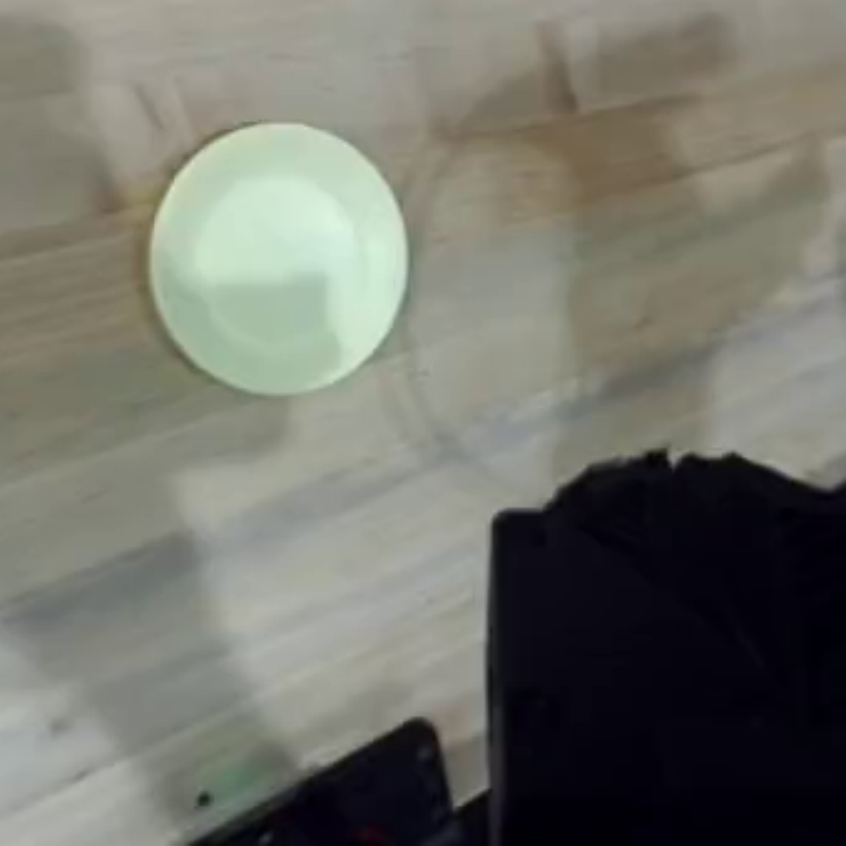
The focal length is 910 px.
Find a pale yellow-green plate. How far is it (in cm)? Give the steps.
Position in the image: (277, 227)
Endpoints: (278, 125), (278, 394)
Size in the image = 394 − 125 = 269 px
Physical size ≈ 11.4 cm
Depth = focal length × physical size ÷ size in the image = 910 × 11.4 ÷ 269 = 38.6 cm
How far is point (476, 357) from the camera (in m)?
0.460
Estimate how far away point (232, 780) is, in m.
0.433
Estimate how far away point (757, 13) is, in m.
0.514
